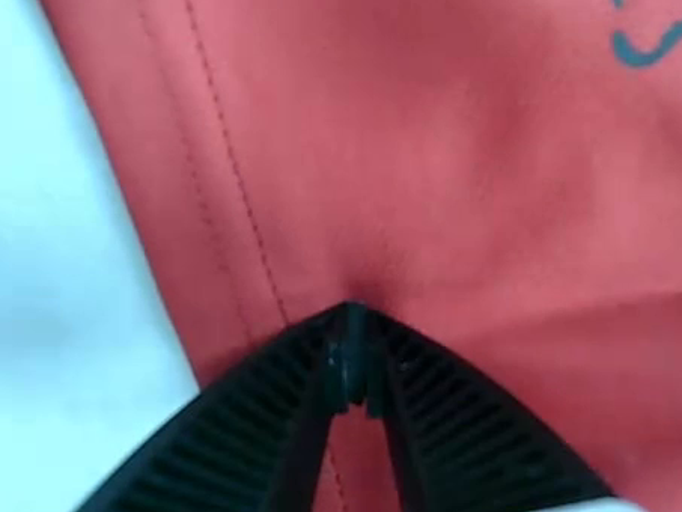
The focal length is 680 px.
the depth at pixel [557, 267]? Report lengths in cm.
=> 12.7 centimeters.
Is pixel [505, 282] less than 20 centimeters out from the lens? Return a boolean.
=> True
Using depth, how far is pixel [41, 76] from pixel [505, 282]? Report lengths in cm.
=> 8.7 centimeters.
